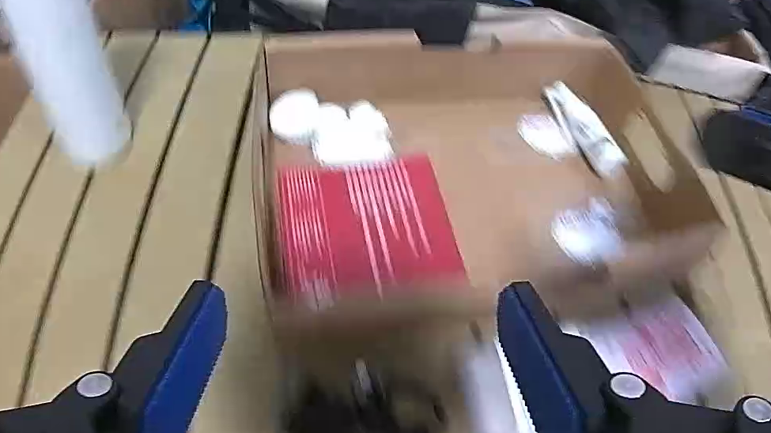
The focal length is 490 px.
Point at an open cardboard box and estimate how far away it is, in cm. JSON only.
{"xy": [670, 204], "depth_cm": 33.6}
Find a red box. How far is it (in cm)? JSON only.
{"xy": [363, 225], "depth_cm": 29.9}
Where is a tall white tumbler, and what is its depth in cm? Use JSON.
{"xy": [54, 30], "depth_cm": 25.9}
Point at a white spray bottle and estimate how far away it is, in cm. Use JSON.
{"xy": [581, 126], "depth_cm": 39.4}
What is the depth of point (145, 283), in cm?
30.2
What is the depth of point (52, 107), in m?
0.303
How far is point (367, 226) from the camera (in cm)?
29.9
